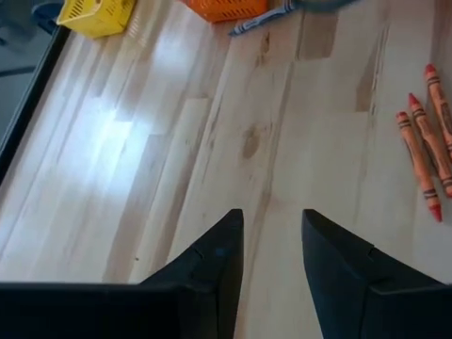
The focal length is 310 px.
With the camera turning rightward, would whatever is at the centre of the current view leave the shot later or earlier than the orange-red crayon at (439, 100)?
earlier

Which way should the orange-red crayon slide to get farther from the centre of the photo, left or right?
right

